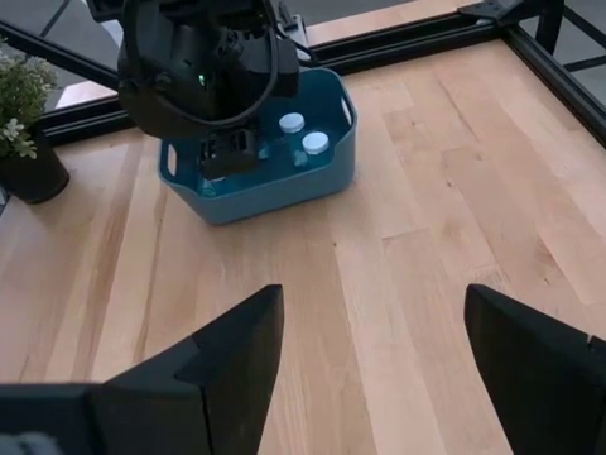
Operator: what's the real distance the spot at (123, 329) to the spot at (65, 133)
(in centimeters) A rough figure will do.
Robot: About 38 cm, straight-line.
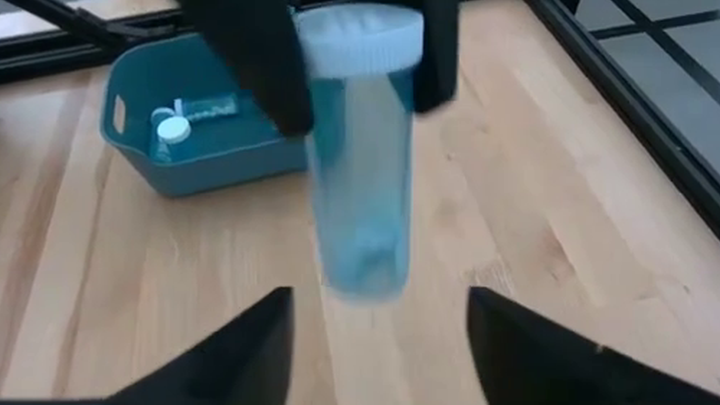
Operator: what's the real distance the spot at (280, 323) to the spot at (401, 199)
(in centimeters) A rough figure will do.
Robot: About 3 cm, straight-line.
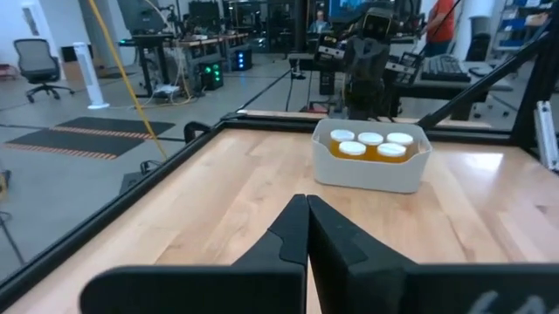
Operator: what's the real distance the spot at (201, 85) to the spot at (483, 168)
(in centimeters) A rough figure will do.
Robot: About 472 cm, straight-line.
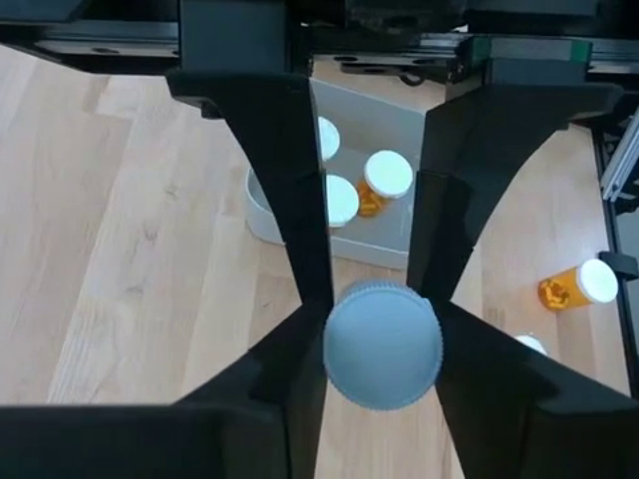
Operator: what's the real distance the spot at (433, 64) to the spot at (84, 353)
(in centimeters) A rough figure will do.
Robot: About 34 cm, straight-line.
